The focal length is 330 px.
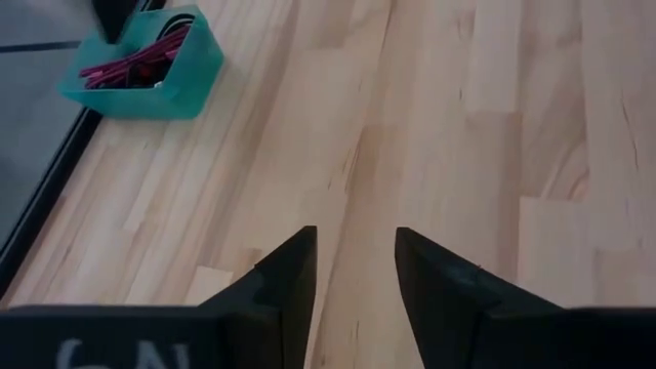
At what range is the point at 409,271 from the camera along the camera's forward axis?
91mm

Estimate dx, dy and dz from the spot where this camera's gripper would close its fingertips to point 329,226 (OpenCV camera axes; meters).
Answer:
(-0.011, 0.015, 0.190)

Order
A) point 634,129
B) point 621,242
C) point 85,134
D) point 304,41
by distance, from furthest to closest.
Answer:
point 85,134, point 304,41, point 634,129, point 621,242

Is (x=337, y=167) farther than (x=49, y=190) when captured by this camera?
No

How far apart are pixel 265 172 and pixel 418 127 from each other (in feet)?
0.521

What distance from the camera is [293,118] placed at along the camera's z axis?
364mm

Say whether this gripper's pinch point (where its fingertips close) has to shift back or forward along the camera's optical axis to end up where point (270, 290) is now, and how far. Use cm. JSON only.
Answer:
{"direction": "back", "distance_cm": 4.5}

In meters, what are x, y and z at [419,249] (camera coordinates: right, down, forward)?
(0.023, 0.016, 0.087)

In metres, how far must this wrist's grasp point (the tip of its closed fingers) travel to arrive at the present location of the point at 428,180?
0.198

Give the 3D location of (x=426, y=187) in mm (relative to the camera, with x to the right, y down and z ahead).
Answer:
(84, -1, 288)

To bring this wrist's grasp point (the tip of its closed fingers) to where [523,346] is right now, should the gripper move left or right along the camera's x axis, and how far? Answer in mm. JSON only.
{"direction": "right", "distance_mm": 18}

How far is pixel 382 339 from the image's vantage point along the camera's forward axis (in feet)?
0.818

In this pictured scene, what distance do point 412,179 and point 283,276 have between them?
0.788 ft

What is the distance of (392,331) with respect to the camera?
9.84 inches

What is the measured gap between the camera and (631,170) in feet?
0.808

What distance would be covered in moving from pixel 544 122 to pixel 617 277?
0.131m

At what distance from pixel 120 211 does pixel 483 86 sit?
41.5cm

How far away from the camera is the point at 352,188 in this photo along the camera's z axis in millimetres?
309

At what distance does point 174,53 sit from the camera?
414mm

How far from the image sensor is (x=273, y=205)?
326 millimetres

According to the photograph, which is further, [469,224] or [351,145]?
[351,145]

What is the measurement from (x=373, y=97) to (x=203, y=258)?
0.772ft

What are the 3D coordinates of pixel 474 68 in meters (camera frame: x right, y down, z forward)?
(0.141, -0.118, 0.323)

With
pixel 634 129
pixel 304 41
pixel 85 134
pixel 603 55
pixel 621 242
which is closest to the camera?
pixel 621 242

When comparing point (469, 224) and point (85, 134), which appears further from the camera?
point (85, 134)

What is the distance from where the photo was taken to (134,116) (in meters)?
0.442

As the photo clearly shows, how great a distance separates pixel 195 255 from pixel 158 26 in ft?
1.067
